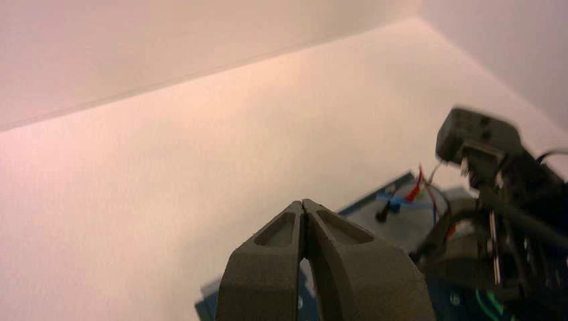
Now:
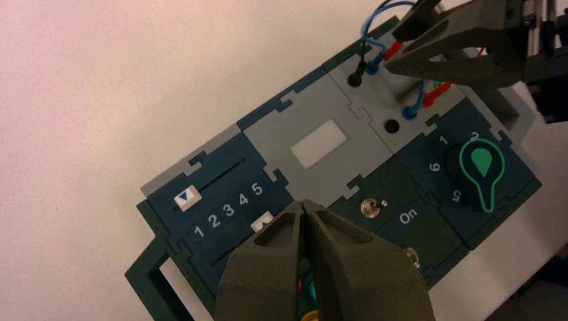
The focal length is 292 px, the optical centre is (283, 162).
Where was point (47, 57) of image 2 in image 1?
[138, 174]
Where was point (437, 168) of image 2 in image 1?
[457, 302]
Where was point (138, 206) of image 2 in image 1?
[196, 307]
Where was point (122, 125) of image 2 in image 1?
[182, 233]
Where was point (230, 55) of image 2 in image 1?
[277, 187]
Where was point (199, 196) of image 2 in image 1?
hidden
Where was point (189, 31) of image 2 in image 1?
[248, 166]
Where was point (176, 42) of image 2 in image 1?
[237, 173]
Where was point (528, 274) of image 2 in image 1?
out of view
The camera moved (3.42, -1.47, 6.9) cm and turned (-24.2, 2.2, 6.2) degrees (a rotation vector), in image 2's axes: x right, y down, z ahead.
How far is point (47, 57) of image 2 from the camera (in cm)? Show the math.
Match in image 1: (138, 174)
Lens distortion: small
Corrected for the turn = (138, 174) rotated by (24.2, -2.2, -6.2) degrees = (109, 63)
Disparity in x = 109 − 47 = 62 px
Pixels from centre = 109 − 283 = -174 px
Depth = (focal length × move right − pixels from centre × move ahead) / disparity = (292 × 3.42 − (-174) × 6.9) / 62 = (998.64 − (-1200.6)) / 62 = 2199.24 / 62 = 35.5 cm
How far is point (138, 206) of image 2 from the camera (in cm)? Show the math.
Match in image 1: (196, 307)
Lens distortion: small
Corrected for the turn = (196, 307) rotated by (24.2, -2.2, -6.2) degrees = (202, 182)
Disparity in x = 202 − 138 = 64 px
Pixels from centre = 202 − 283 = -81 px
Depth = (focal length × move right − pixels from centre × move ahead) / disparity = (292 × 3.42 − (-81) × 6.9) / 64 = (998.64 − (-558.9)) / 64 = 1557.54 / 64 = 24.3 cm
